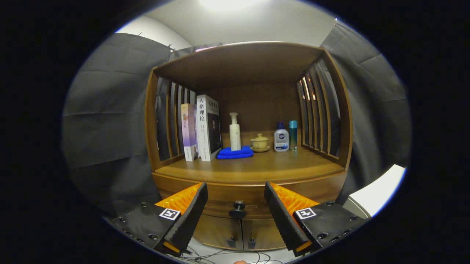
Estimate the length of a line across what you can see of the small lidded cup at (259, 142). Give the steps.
Real span ≈ 7.6 cm
Endpoints: (251, 142), (269, 142)
Span in pixels = 269 - 251 = 18 px
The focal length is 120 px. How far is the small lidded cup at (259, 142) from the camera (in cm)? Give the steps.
Distance from the camera = focal length · real span / span in pixels = 120 · 7.6 / 18 = 50.7 cm
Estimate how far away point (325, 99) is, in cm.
28.4
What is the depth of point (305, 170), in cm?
25.6
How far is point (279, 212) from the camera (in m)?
0.083
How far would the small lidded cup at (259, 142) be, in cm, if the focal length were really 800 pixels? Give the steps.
Distance from the camera = focal length · real span / span in pixels = 800 · 7.6 / 18 = 337.8 cm
